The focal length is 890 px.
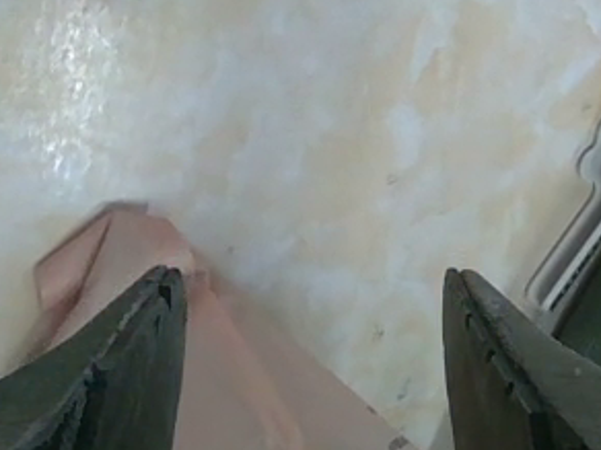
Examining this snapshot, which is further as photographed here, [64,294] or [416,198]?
[416,198]

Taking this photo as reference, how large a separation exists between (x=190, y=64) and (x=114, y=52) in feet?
0.074

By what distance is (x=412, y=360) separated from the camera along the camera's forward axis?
353 millimetres

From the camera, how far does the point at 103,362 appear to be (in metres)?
0.102

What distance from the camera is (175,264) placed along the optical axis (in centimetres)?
24.5

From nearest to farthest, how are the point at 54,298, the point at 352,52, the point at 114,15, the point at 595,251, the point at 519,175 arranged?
the point at 114,15 → the point at 54,298 → the point at 352,52 → the point at 519,175 → the point at 595,251

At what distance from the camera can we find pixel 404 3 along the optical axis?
10.73 inches

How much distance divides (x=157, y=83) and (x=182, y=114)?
1.2 cm

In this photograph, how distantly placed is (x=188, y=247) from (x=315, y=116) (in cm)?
5.6

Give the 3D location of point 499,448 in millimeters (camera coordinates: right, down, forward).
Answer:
(23, 26, 105)

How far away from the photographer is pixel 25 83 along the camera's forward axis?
8.44 inches

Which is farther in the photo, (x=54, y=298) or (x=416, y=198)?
(x=416, y=198)

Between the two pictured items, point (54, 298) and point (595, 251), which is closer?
point (54, 298)

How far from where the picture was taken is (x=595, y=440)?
0.080 metres

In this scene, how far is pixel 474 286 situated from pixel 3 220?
13.5 centimetres

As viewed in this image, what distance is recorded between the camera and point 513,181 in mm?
342

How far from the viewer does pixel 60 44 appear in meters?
0.215

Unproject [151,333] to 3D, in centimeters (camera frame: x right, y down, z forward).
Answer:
(-1.9, 1.4, 11.7)

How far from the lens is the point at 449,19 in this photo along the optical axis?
287mm

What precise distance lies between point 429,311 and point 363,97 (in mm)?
104

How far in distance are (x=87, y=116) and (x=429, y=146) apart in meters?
0.127

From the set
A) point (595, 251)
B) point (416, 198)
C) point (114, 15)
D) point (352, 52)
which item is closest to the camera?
point (114, 15)

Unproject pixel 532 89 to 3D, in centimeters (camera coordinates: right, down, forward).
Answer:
(8.6, -5.0, 32.6)
